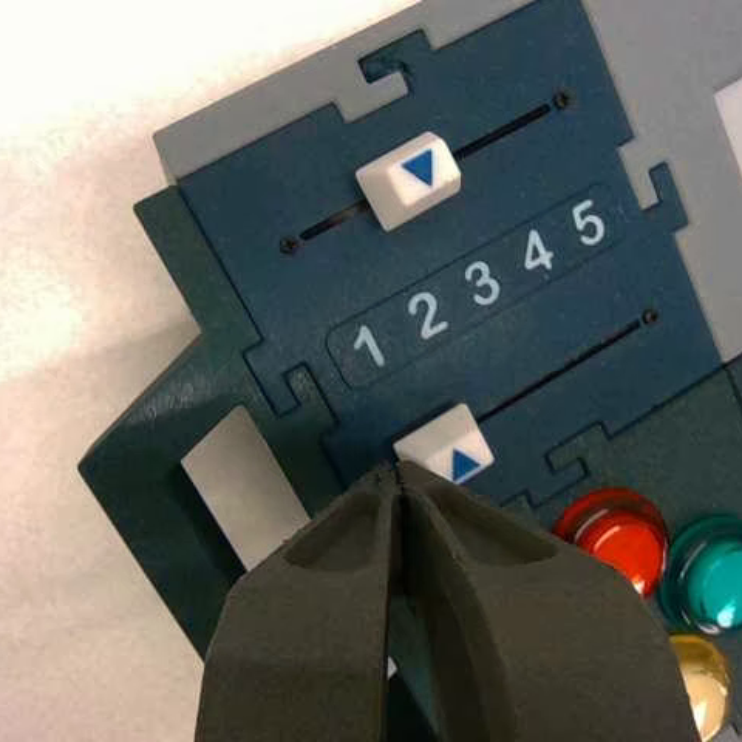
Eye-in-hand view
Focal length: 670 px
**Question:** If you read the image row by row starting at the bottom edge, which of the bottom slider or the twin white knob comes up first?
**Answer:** the bottom slider

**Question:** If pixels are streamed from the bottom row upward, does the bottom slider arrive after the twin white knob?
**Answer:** no

